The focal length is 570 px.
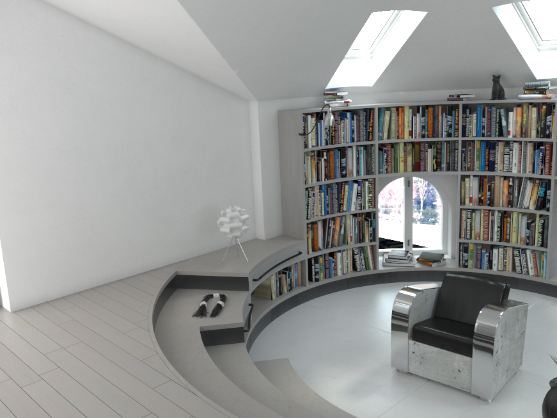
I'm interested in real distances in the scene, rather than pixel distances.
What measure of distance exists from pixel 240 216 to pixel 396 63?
2340 millimetres

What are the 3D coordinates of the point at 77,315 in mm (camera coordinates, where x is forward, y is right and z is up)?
(4311, -1536, -814)

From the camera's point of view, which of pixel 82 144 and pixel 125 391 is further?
pixel 82 144

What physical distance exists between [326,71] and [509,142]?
2234 millimetres

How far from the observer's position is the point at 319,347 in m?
5.15

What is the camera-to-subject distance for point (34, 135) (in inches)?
172

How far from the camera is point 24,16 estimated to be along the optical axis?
13.8 feet

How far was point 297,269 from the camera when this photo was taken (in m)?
6.12

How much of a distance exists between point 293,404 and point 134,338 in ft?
3.81

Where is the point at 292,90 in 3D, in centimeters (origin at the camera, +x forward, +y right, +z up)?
(589, 15, 124)

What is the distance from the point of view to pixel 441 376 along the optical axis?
14.5 feet

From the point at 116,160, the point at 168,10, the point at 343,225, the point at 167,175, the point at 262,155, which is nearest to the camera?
the point at 168,10

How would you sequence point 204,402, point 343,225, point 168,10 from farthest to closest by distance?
point 343,225, point 168,10, point 204,402

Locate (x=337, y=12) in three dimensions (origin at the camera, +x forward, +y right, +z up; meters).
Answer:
(4.73, 0.49, 1.65)

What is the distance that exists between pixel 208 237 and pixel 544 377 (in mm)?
3210

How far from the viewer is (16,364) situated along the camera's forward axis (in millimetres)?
3594

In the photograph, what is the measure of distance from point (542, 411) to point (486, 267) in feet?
12.6

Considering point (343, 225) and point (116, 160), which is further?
point (343, 225)

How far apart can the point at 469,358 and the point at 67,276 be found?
325cm

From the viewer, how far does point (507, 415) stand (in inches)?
160

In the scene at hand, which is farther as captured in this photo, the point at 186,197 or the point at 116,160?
the point at 186,197

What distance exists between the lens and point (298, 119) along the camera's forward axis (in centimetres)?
577

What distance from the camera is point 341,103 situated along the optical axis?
6.07 meters
